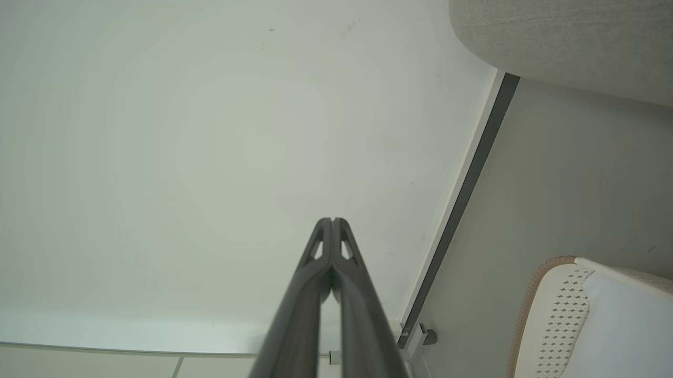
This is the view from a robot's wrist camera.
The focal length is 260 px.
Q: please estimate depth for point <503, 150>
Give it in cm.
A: The depth is 66.3 centimetres.
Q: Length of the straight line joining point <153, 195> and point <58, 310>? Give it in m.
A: My estimate is 0.762 metres.
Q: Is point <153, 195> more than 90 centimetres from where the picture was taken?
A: No
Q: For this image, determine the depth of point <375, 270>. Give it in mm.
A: Close to 931 millimetres.
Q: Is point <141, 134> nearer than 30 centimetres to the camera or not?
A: No
